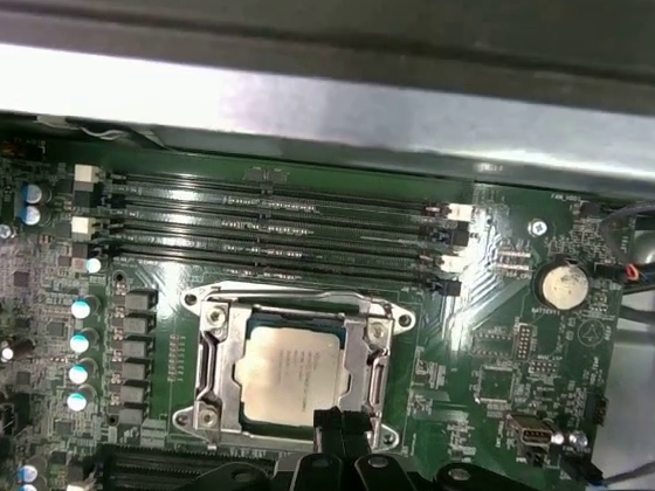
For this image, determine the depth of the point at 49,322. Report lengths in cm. 20.1 centimeters
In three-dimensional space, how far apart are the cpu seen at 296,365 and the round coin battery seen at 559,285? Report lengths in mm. 120 millimeters
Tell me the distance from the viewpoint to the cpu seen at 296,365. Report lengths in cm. 20.0 centimeters
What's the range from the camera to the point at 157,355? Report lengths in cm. 20.5 centimeters
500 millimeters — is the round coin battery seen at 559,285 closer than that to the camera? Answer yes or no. yes
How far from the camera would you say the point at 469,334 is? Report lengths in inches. 8.3 inches
